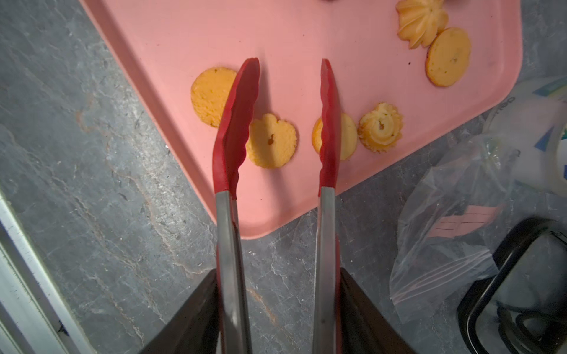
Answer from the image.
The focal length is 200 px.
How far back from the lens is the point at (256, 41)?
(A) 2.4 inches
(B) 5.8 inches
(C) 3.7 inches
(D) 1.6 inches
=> B
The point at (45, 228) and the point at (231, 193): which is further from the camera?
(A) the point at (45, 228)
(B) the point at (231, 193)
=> A
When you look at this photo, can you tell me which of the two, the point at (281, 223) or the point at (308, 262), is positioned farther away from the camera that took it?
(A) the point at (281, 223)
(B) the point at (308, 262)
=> B
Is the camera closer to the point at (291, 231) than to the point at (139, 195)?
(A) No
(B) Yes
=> A
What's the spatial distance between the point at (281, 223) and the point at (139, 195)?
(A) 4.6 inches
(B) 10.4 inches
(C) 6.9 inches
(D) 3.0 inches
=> A
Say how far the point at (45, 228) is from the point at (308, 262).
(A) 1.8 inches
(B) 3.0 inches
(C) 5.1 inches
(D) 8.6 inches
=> D
